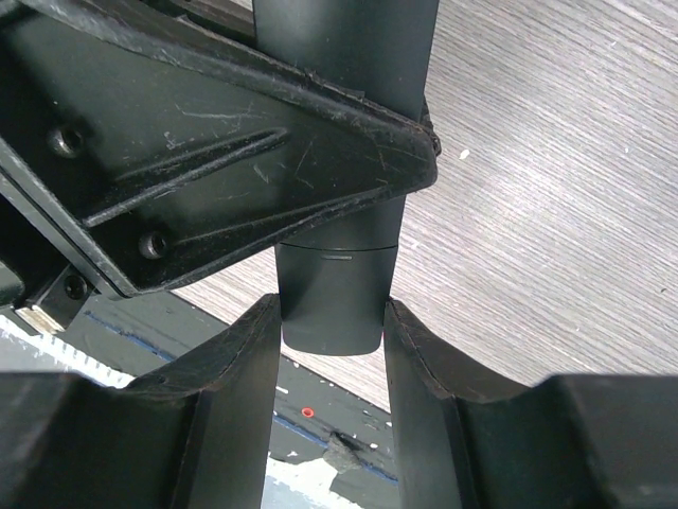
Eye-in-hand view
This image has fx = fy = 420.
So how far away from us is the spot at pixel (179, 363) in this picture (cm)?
8 cm, roughly.
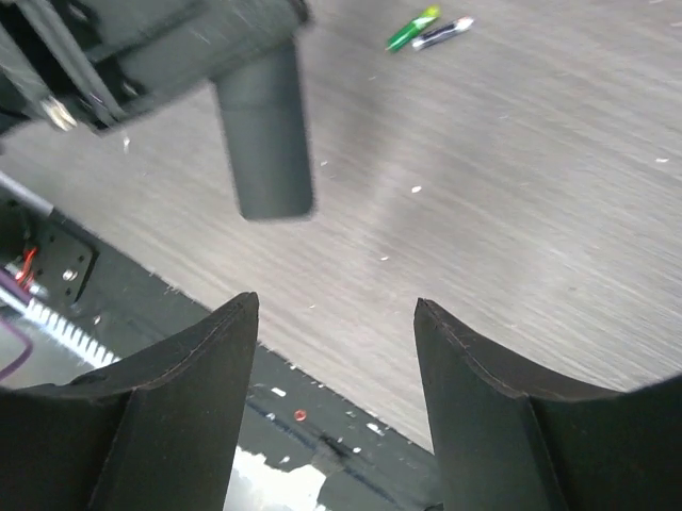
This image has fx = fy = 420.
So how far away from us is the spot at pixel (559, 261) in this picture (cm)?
32 cm, roughly.
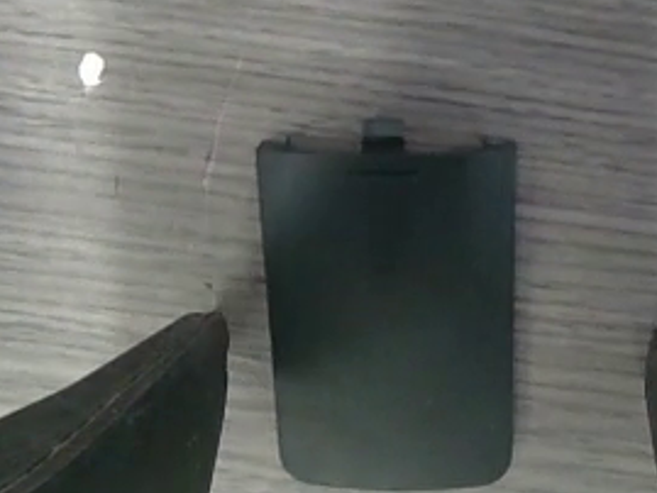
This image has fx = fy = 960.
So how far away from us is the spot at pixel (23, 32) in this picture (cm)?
15 cm, roughly.
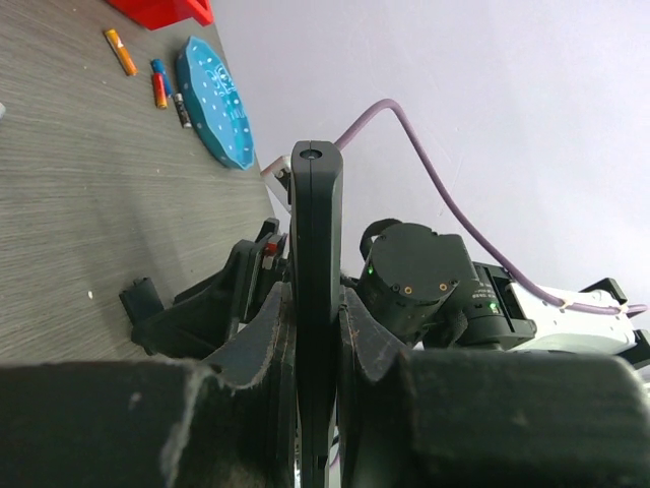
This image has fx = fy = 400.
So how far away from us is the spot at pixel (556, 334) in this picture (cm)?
34 cm, roughly.
